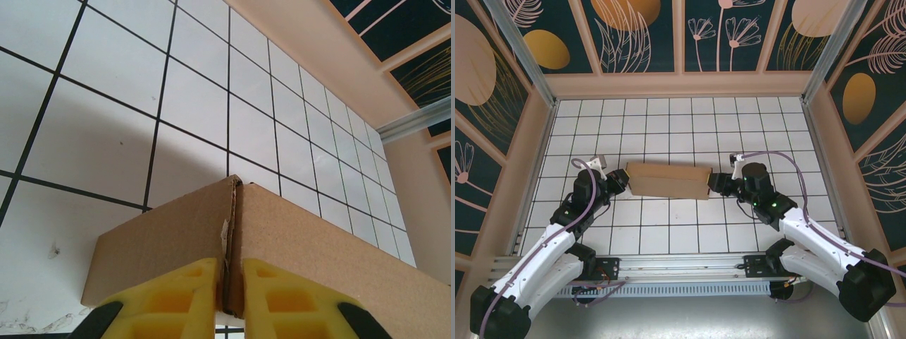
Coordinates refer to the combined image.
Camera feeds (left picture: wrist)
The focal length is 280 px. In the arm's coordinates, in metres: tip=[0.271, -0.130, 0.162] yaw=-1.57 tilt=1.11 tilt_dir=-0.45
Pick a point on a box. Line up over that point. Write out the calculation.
Box: at (317, 247)
Spot straight below the gripper: (228, 272)
Offset right in the image ~ 0.054 m
Offset up in the image ~ 0.016 m
Image right, in the arm's axes = (cos(yaw), sin(yaw)) = (cos(-1.57), sin(-1.57)) = (0.001, -1.000)
Image up, in the arm's axes = (-sin(yaw), cos(yaw)) = (1.000, 0.001)
Move = offset right * image right + offset up * image up = 0.054 * (0.001, -1.000) + 0.016 * (1.000, 0.001) = (0.016, -0.054) m
Goal = tip + move = (0.271, -0.130) + (0.016, -0.054) = (0.287, -0.184) m
Distance to move = sqrt(0.016**2 + (-0.054)**2) = 0.056 m
Lined up before moving (within 0.02 m)? 0.056 >= 0.02, so no
